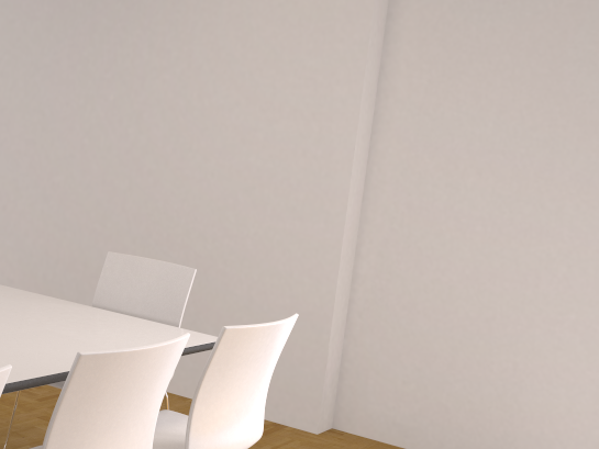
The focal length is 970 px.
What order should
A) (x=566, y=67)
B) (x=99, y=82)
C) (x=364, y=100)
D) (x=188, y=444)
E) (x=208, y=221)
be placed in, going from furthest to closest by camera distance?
1. (x=99, y=82)
2. (x=208, y=221)
3. (x=364, y=100)
4. (x=566, y=67)
5. (x=188, y=444)

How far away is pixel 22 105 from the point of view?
6.15 meters

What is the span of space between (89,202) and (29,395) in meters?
1.30

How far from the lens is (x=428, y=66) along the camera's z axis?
5.11m

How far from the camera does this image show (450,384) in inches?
199

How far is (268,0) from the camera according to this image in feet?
17.5

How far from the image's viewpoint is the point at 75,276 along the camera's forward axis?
596 centimetres

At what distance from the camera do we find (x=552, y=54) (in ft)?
15.8

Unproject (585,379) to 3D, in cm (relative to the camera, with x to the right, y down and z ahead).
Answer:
(136, 74, 476)

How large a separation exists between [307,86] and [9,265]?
238 centimetres

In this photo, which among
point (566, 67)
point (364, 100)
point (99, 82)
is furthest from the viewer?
point (99, 82)

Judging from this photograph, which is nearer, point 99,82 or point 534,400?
point 534,400

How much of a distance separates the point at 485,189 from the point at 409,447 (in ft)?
4.61

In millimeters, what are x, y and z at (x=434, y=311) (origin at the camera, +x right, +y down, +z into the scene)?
(696, 449, 5097)

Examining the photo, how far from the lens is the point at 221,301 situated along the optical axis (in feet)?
18.0

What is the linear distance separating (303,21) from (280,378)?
1931 mm

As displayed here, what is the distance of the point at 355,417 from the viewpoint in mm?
5299

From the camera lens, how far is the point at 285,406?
208 inches

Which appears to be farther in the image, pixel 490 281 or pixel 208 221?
pixel 208 221

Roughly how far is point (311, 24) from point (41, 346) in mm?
2663

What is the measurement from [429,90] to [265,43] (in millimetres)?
937

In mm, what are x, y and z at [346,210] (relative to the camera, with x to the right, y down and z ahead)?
(245, -75, 5123)

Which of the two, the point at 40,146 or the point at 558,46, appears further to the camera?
the point at 40,146
